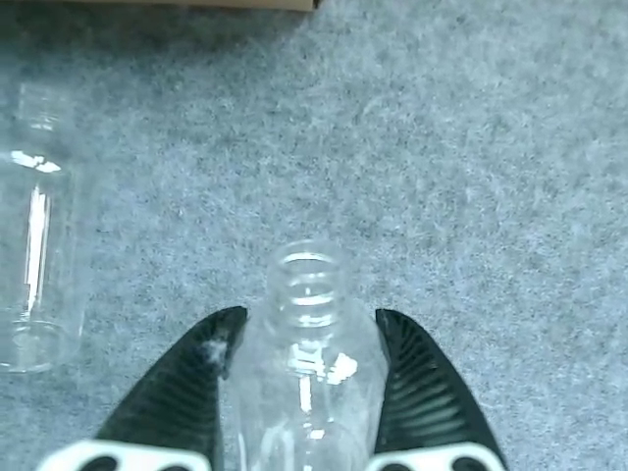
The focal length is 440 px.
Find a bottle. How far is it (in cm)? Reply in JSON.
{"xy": [44, 196], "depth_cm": 19.1}
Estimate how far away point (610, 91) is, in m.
0.186
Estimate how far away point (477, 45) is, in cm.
17.9
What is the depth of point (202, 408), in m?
0.089
